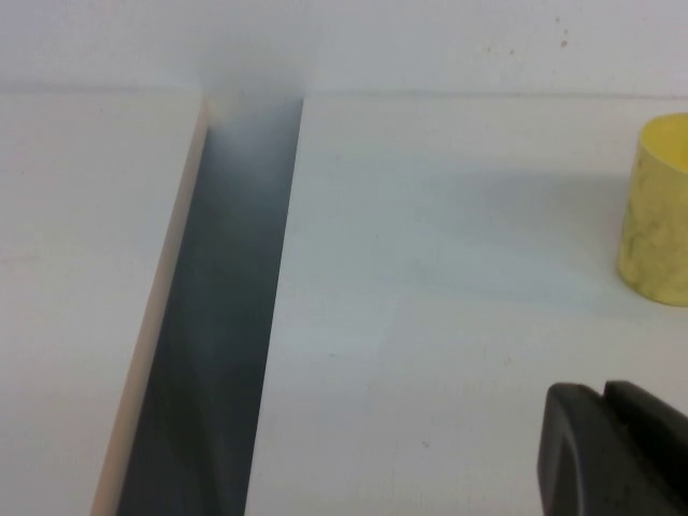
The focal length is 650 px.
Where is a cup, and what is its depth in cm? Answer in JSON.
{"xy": [656, 210], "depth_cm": 33.4}
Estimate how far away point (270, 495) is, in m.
0.275
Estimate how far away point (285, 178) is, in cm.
63.0
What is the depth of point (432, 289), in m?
0.375
